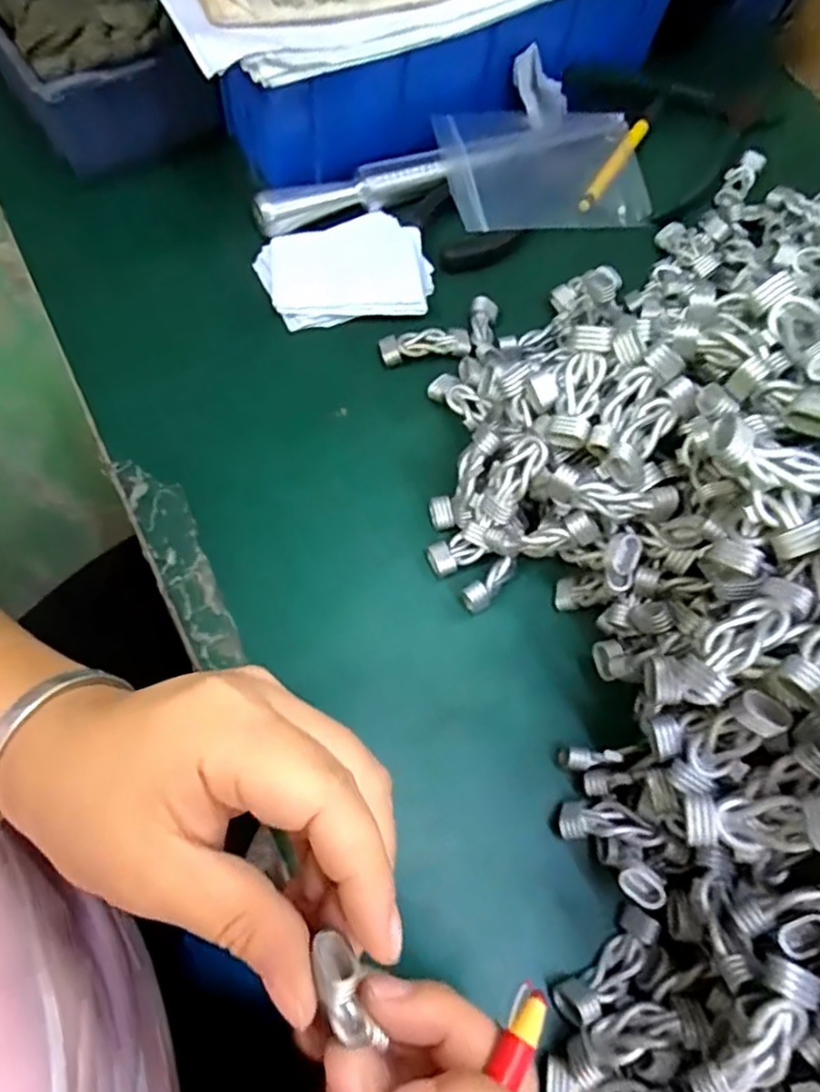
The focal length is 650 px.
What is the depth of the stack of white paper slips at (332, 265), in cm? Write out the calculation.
Edges: (261, 283), (429, 262)
Physical span ≈ 8.9 cm
Span in the image = √((429 − 261)² + (283 − 262)²) = 169 px
Distance from the camera = focal length × physical span ÷ span in the image = 650 × 8.9 ÷ 169 = 34.2 cm
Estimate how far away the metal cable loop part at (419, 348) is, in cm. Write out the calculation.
Edges: (379, 353), (470, 339)
Physical span ≈ 4.6 cm
Span in the image = √((470 − 379)² + (353 − 339)²) = 92 px
Distance from the camera = focal length × physical span ÷ span in the image = 650 × 4.6 ÷ 92 = 32.5 cm
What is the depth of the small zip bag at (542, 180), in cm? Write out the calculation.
Edges: (445, 175), (640, 166)
Physical span ≈ 11.3 cm
Span in the image = √((640 − 445)² + (175 − 166)²) = 195 px
Distance from the camera = focal length × physical span ÷ span in the image = 650 × 11.3 ÷ 195 = 37.7 cm
